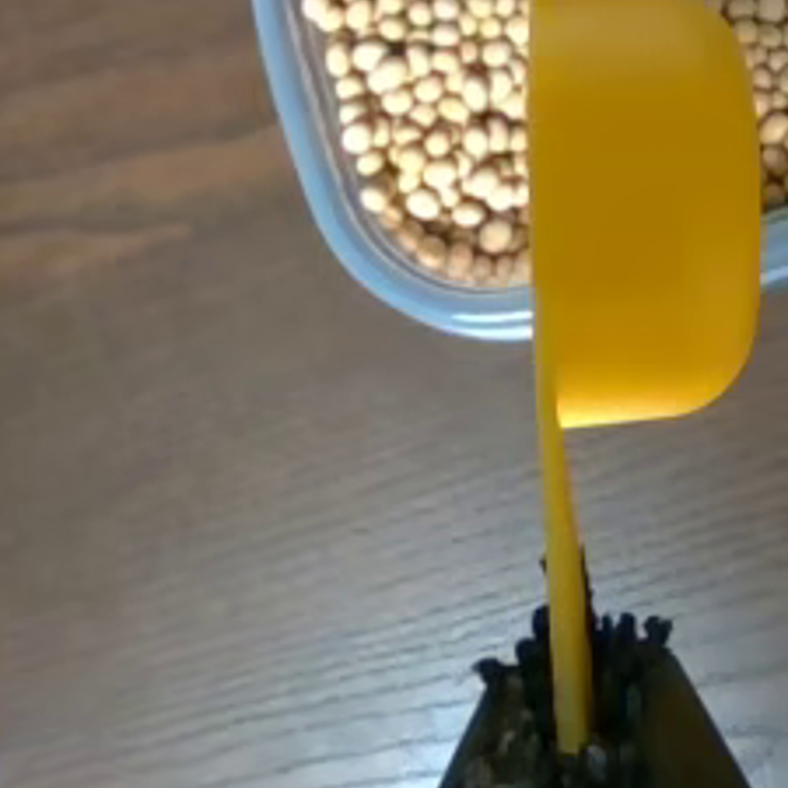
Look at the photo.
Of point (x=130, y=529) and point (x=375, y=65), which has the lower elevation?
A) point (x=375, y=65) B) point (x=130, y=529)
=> B
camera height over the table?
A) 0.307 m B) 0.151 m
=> A
